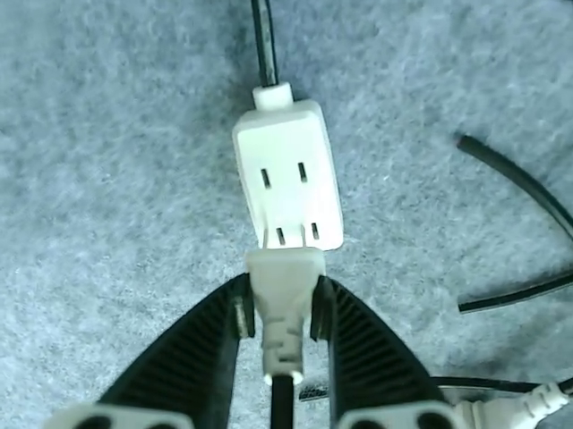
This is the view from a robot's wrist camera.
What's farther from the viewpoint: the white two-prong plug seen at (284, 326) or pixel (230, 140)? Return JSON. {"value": "pixel (230, 140)"}
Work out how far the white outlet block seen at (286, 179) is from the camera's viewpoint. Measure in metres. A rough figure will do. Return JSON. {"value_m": 0.13}
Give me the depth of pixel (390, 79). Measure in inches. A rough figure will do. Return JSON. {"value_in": 5}
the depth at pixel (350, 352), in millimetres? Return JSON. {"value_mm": 95}
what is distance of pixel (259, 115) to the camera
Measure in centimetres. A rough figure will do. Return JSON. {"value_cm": 13}
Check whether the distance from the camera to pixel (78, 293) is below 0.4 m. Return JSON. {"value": true}
